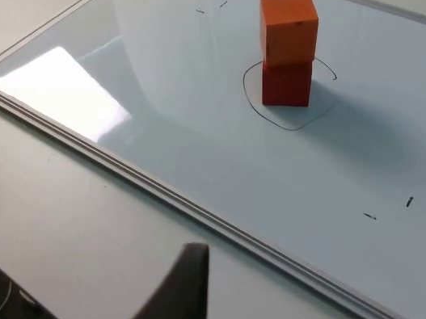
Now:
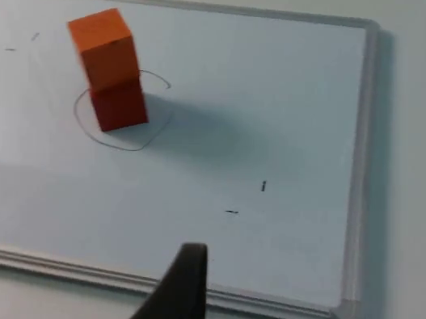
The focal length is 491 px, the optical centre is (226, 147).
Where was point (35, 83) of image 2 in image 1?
[213, 47]
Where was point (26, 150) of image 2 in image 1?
[192, 105]
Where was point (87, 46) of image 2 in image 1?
[274, 21]
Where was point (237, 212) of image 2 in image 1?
[375, 218]
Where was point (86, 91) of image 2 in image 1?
[260, 63]
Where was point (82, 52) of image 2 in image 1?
[268, 26]
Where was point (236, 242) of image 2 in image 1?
[367, 246]
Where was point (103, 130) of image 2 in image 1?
[264, 103]
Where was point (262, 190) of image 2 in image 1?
[406, 206]
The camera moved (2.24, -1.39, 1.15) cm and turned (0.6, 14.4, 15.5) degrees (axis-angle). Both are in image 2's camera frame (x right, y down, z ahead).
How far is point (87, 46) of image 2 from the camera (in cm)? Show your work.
Same point in image 1: (274, 21)
Lens distortion: small
Corrected for the turn = (274, 21) rotated by (-0.6, -14.4, -15.5) degrees = (116, 33)
Shift in x = 116 - 87 = 29 px
Pixels from centre = 116 - 226 = -110 px
Depth = (focal length * move right - pixels from centre * move ahead) / shift = (491 * 2.24 - (-110) * 1.15) / 29 = (1099.84 - (-126.5)) / 29 = 1226.34 / 29 = 42.3 cm
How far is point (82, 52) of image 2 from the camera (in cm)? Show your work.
Same point in image 1: (268, 26)
Lens distortion: small
Corrected for the turn = (268, 26) rotated by (-0.6, -14.4, -15.5) degrees = (111, 39)
Shift in x = 111 - 82 = 29 px
Pixels from centre = 111 - 226 = -115 px
Depth = (focal length * move right - pixels from centre * move ahead) / shift = (491 * 2.24 - (-115) * 1.15) / 29 = (1099.84 - (-132.25)) / 29 = 1232.09 / 29 = 42.5 cm
